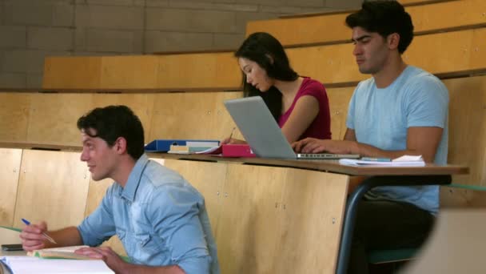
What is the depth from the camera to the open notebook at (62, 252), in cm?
532.9
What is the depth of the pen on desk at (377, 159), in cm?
560.6
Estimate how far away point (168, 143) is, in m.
6.732
